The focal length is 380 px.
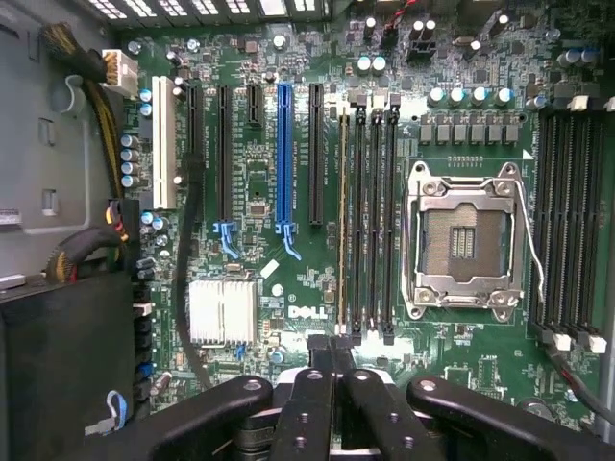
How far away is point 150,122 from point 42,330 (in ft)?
0.48

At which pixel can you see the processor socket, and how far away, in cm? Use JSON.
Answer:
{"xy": [463, 235], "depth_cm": 24.3}

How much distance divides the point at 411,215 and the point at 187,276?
15.9 cm

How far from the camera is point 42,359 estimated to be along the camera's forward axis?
0.17 m

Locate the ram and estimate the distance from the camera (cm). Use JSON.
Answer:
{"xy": [344, 221], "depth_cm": 25.1}

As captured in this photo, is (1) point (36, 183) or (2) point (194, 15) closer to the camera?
(1) point (36, 183)

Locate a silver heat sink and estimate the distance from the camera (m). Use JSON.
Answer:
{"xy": [223, 311], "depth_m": 0.257}

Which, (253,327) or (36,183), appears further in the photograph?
(253,327)

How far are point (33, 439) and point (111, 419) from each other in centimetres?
5.9

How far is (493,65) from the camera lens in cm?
23.7

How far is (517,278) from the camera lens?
9.52 inches

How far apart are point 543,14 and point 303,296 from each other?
0.23m

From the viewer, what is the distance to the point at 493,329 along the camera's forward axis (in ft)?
0.81

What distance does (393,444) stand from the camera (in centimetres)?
7.4

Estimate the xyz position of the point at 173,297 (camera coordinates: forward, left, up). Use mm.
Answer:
(268, 94, -44)

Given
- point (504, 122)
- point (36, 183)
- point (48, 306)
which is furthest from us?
point (504, 122)

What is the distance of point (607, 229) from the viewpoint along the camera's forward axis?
237 millimetres

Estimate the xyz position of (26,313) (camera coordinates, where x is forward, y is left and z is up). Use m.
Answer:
(0.166, 0.124, -0.035)

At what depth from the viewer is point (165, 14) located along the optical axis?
24.0 centimetres

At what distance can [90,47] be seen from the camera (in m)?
0.24

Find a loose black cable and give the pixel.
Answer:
(181,279)
